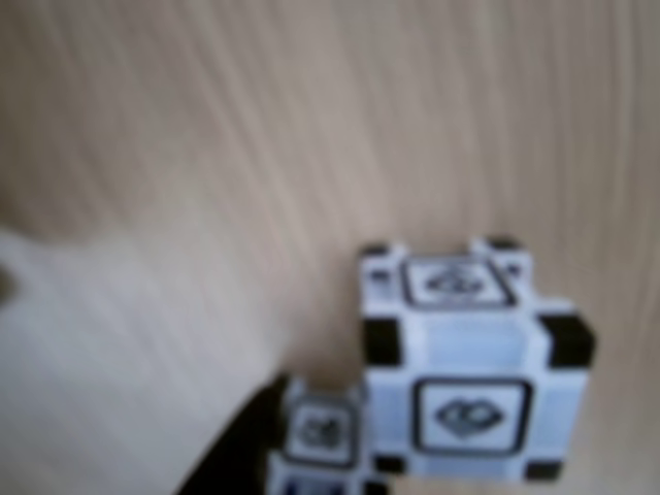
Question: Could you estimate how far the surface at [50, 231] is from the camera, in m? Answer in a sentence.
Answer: Along the camera's viewing axis, the surface at [50, 231] is 0.121 m out.

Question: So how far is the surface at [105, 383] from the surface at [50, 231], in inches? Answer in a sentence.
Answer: The real-world distance between the surface at [105, 383] and the surface at [50, 231] is approximately 4.2 in.

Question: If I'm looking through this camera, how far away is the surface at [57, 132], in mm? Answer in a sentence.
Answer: Measured from the camera, the surface at [57, 132] is 105 mm away.

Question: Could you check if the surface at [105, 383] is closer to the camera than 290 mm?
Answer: Yes.

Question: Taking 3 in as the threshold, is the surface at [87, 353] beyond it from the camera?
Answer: Yes.

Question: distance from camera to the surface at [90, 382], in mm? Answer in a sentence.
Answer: In this image, the depth of the surface at [90, 382] is roughly 163 mm.

